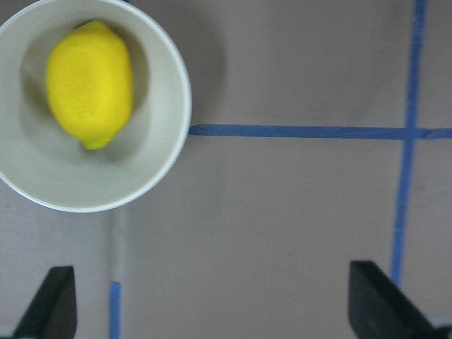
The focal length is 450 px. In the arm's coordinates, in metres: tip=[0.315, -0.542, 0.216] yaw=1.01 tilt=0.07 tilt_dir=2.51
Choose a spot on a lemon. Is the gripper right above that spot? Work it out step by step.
Lemon: at (89, 84)
Going straight down, the gripper lands at: (190, 169)
Gap right in the picture ~ -0.073 m
Gap up in the picture ~ 0.072 m
Picture right, in the arm's axes = (cos(yaw), sin(yaw)) = (cos(1.01), sin(1.01)) = (0.532, 0.847)
Picture up, in the arm's axes = (-sin(yaw), cos(yaw)) = (-0.847, 0.532)
Move = gap right * picture right + gap up * picture up = -0.073 * (0.532, 0.847) + 0.072 * (-0.847, 0.532) = (-0.100, -0.024) m
Target = tip + move = (0.315, -0.542) + (-0.100, -0.024) = (0.215, -0.566) m
Length of the move = sqrt((-0.100)**2 + (-0.024)**2) = 0.103 m
Lined up (within 0.02 m)? 0.103 >= 0.02, so no
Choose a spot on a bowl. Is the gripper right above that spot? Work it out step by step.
Bowl: at (19, 159)
Going straight down, the gripper lands at: (190, 169)
Gap right in the picture ~ -0.130 m
Gap up in the picture ~ 0.017 m
Picture right, in the arm's axes = (cos(yaw), sin(yaw)) = (cos(1.01), sin(1.01)) = (0.532, 0.847)
Picture up, in the arm's axes = (-sin(yaw), cos(yaw)) = (-0.847, 0.532)
Move = gap right * picture right + gap up * picture up = -0.130 * (0.532, 0.847) + 0.017 * (-0.847, 0.532) = (-0.084, -0.101) m
Target = tip + move = (0.315, -0.542) + (-0.084, -0.101) = (0.231, -0.643) m
Length of the move = sqrt((-0.084)**2 + (-0.101)**2) = 0.131 m
Lined up (within 0.02 m)? 0.131 >= 0.02, so no
